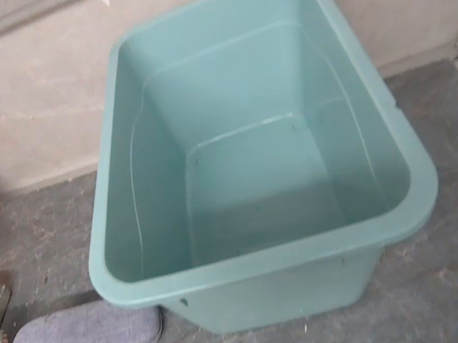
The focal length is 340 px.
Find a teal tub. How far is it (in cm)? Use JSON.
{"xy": [265, 175], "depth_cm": 45.2}
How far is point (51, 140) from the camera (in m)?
0.556
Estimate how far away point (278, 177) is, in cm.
44.3
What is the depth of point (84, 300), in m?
0.446
